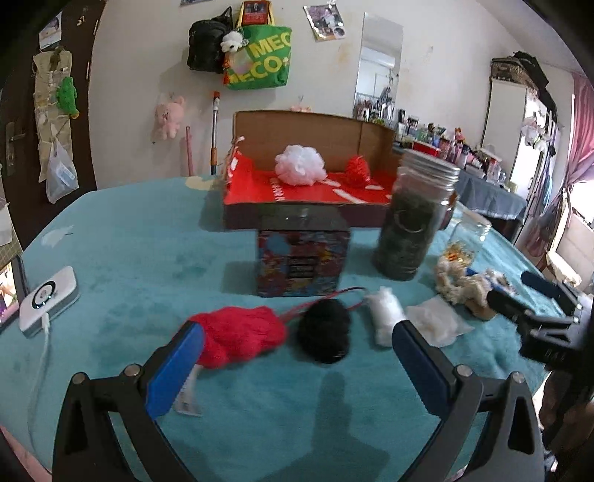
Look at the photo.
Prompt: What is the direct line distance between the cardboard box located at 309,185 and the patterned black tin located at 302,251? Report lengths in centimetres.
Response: 27.9 centimeters

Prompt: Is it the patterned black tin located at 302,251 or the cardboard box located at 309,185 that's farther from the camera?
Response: the cardboard box

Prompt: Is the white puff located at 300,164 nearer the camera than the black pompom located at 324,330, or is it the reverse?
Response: the black pompom

